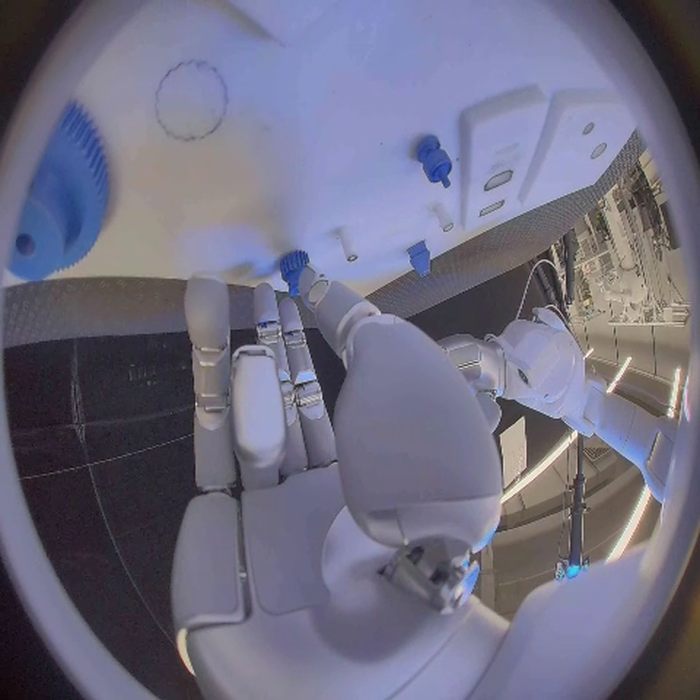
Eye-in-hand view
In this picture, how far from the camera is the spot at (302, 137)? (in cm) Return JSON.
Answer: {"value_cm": 6.1}
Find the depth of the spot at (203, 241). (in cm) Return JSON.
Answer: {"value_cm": 8.6}
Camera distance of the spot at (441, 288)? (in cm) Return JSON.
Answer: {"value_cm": 40.6}
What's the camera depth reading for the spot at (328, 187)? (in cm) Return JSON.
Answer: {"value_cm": 9.0}
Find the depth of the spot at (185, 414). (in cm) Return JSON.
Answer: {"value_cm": 49.8}
